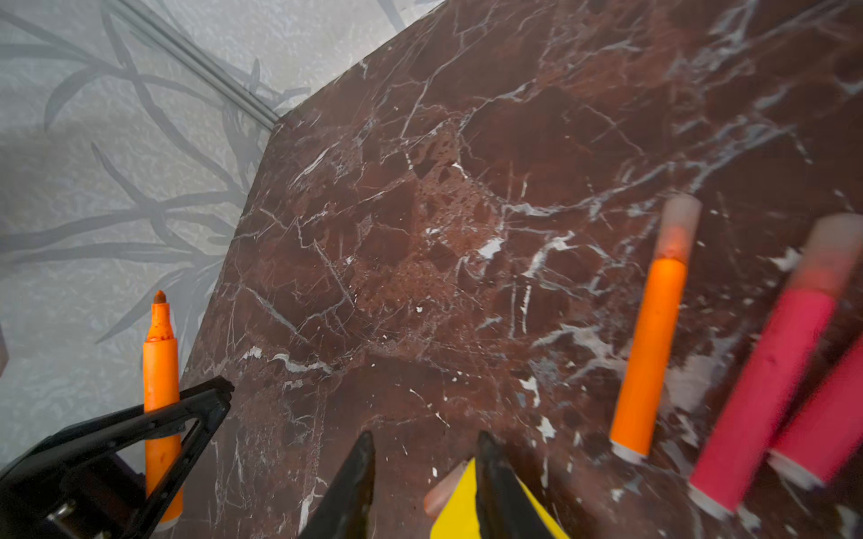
* **max-extent winner the translucent pinkish pen cap at (681, 210) vs the orange pen at (633, 423):** the orange pen
* **viewer distance to the translucent pinkish pen cap at (681, 210):** 17 cm
* **the orange pen at (633, 423) depth estimate:** 15 cm
